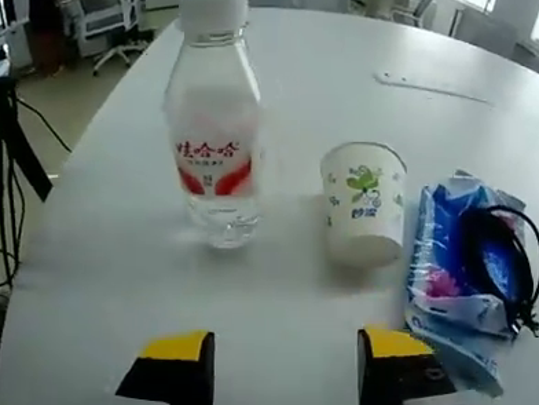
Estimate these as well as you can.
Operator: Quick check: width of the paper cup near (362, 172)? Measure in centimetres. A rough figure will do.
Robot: around 6 centimetres
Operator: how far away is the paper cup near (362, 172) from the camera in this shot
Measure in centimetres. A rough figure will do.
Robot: around 20 centimetres
